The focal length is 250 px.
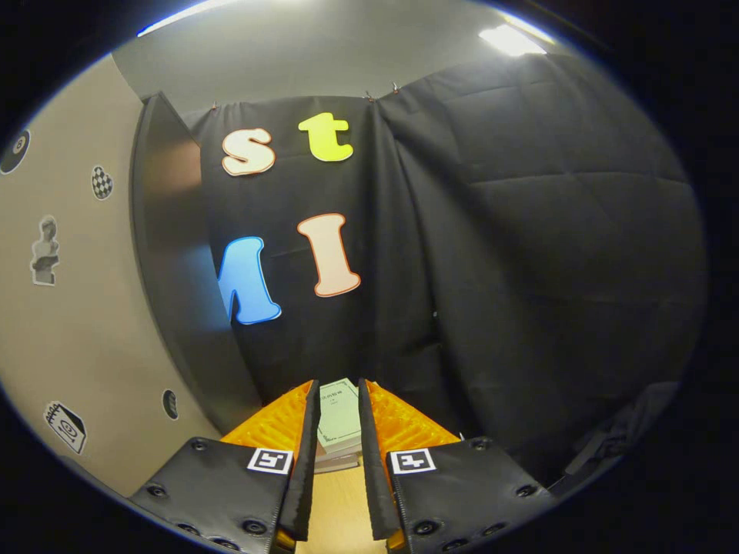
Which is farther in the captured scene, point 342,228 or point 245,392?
point 342,228

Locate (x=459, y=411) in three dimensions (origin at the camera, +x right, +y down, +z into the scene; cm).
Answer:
(36.9, 58.4, 78.5)

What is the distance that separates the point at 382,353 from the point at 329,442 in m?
0.50

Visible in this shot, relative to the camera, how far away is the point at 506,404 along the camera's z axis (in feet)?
2.12

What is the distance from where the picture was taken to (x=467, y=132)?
24.29 inches

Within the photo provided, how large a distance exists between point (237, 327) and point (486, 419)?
94.9cm

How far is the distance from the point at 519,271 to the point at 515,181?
0.28 meters

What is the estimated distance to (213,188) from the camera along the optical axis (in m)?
0.62

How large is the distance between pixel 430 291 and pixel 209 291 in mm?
700

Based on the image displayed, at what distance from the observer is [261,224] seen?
0.70m

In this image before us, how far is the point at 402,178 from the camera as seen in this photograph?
0.85m

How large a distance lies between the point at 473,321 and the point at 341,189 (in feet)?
2.24

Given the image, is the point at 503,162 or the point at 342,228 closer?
the point at 503,162

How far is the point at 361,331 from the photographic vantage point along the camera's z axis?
2.879 ft

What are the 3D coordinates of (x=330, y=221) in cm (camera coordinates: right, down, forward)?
(-12.9, -21.7, 81.1)

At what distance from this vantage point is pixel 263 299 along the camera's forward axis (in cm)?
70.4

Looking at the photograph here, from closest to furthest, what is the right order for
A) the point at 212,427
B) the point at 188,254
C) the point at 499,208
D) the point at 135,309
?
the point at 135,309 < the point at 212,427 < the point at 188,254 < the point at 499,208

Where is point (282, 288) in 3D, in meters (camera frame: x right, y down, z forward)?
(-0.274, 0.043, 0.744)

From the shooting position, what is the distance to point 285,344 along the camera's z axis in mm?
752

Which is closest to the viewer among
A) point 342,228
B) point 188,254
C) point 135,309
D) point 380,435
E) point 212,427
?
point 380,435

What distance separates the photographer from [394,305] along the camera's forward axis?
890 mm

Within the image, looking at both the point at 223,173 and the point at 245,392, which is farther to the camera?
the point at 223,173

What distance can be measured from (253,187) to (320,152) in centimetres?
29.8
